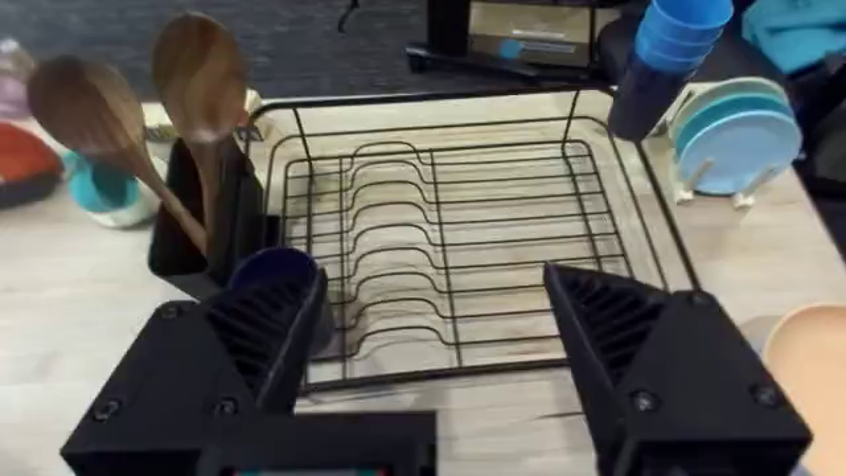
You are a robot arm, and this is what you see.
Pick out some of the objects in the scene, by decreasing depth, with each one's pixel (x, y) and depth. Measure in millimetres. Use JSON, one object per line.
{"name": "teal cloth", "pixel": [796, 35], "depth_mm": 1563}
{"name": "red and black object", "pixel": [29, 171], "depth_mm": 551}
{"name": "dark blue cup", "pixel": [644, 94], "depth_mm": 547}
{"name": "black wire dish rack", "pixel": [432, 242], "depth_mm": 545}
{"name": "blue plate", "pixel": [740, 147], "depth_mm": 520}
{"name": "stacked blue cups", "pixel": [673, 39], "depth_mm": 481}
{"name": "black utensil holder", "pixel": [238, 233], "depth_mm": 448}
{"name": "dark blue cup", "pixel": [286, 265], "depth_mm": 415}
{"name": "wooden spoon", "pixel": [198, 69], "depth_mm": 389}
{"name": "wooden spoon", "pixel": [90, 109], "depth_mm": 377}

